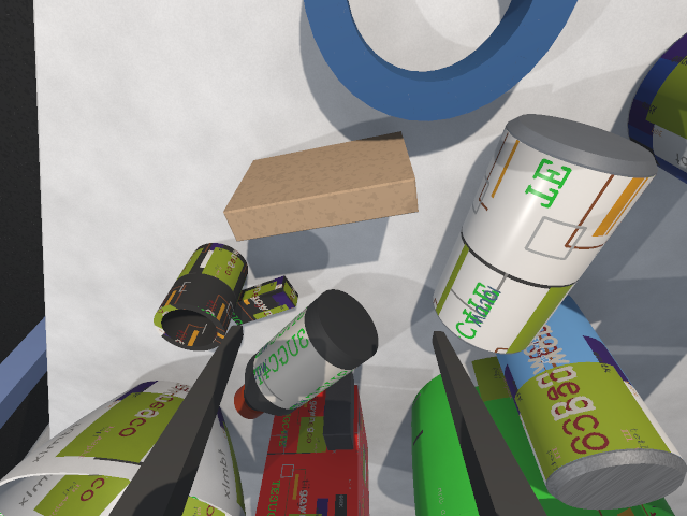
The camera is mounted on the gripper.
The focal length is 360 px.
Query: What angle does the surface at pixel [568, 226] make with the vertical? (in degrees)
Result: 80 deg
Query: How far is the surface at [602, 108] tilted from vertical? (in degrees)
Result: 90 deg
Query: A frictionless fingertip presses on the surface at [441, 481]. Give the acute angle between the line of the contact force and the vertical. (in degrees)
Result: 88 deg
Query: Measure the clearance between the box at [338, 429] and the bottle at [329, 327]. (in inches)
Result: 0.5 in
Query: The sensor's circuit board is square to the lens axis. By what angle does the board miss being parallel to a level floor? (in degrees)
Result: 37 deg
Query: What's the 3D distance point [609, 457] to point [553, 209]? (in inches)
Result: 4.8 in
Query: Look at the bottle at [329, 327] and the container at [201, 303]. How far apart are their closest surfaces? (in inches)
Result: 1.6 in
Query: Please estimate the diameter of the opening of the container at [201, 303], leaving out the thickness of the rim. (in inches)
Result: 1.3 in
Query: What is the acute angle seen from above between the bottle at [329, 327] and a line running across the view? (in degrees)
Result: 50 deg
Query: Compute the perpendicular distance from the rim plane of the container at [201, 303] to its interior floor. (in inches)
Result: 2.2 in
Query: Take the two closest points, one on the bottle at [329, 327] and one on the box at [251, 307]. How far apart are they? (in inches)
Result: 0.2 in
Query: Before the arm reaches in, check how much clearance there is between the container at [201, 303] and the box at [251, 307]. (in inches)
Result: 0.2 in
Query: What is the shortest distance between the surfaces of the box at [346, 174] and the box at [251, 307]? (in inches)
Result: 2.8 in
